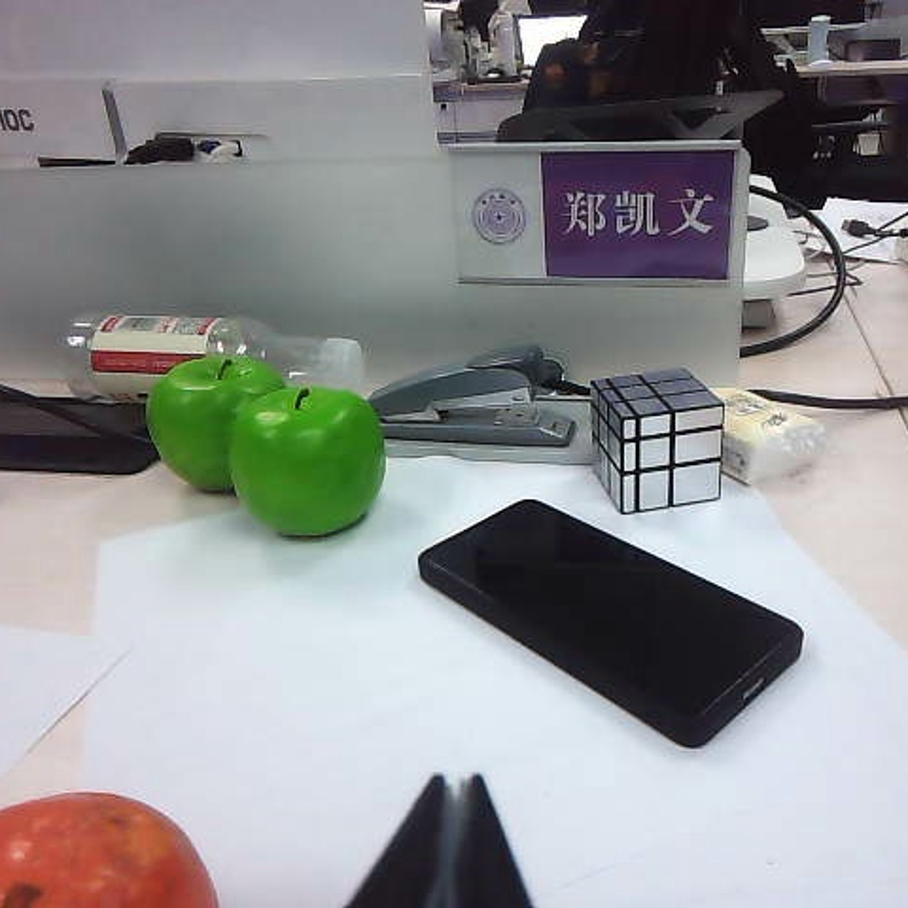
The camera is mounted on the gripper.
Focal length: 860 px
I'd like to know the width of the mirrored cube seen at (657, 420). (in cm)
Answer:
7.0cm
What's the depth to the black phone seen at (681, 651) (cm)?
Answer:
34.5cm
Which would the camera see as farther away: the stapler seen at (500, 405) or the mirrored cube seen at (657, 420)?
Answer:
the stapler
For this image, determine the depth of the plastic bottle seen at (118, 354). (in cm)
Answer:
59.6cm
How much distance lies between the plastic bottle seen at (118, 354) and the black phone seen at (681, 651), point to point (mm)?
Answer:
453mm
